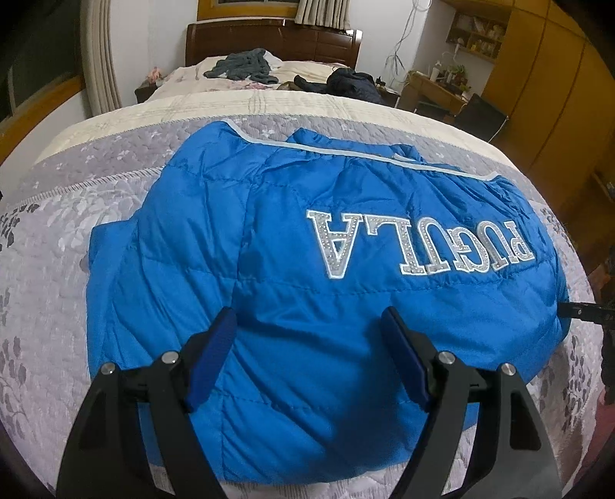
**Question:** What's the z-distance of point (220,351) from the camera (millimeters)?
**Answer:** ~92 mm.

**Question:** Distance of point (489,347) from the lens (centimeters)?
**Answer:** ~11.7 cm.

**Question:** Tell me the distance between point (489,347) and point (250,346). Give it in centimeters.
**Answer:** ~15.5 cm.

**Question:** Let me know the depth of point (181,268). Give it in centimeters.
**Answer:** ~12.2 cm.

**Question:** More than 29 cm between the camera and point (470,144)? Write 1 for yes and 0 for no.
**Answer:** 1

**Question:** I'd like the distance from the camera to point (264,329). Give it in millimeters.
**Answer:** ~118 mm.

